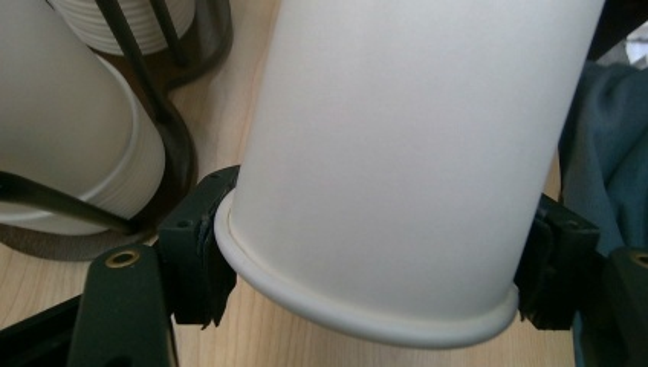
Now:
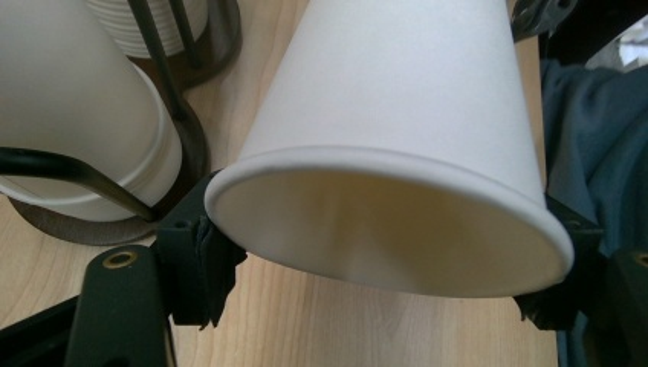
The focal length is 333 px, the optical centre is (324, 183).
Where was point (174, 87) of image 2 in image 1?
[155, 88]
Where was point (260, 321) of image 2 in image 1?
[252, 343]
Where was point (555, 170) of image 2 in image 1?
[570, 170]
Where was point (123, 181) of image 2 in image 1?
[89, 192]
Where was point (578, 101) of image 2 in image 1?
[594, 98]
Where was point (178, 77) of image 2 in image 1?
[162, 76]
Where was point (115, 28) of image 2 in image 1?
[90, 22]
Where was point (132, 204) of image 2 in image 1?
[101, 218]
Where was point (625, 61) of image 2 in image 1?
[632, 60]
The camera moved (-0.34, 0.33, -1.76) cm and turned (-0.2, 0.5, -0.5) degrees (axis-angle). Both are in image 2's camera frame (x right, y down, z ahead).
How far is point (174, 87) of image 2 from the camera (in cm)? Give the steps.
Match in image 1: (155, 88)
Lens distortion: small
With the camera's turn undone = (155, 88) rotated by (0.2, -0.5, 0.5) degrees = (152, 85)
Disparity in x = 152 - 174 = -22 px
Pixels from centre = 152 - 324 = -172 px
Depth = (focal length * move right - pixels from centre * move ahead) / disparity = (333 * (-0.34) - (-172) * (-1.76)) / (-22) = (-113.22 - 302.72) / (-22) = -415.94 / (-22) = 18.9 cm
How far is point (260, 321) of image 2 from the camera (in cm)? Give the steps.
Match in image 1: (252, 343)
Lens distortion: small
With the camera's turn undone = (252, 343) rotated by (0.2, -0.5, 0.5) degrees = (248, 341)
Disparity in y = 341 - 321 = 20 px
Pixels from centre = 341 - 183 = 158 px
Depth = (focal length * move down - pixels from centre * move ahead) / disparity = (333 * 0.33 - 158 * (-1.76)) / 20 = (109.89 - (-278.08)) / 20 = 387.97 / 20 = 19.4 cm
